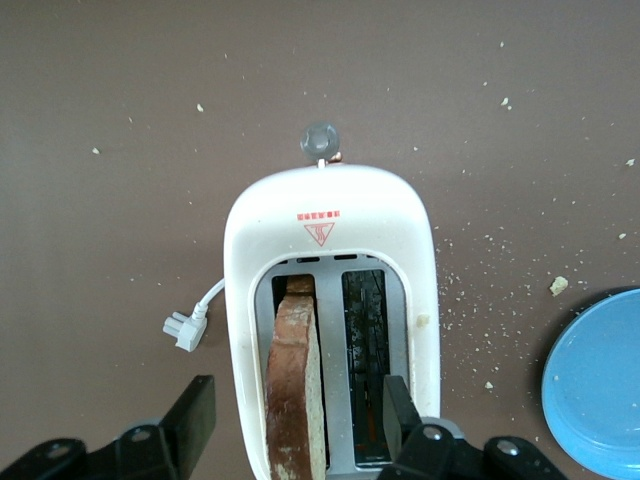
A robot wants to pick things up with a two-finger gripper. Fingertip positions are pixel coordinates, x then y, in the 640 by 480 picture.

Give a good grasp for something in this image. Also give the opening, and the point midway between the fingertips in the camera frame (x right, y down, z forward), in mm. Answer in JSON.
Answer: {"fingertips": [[152, 309], [224, 331]], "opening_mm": 78, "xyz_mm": [-139, 78, 398]}

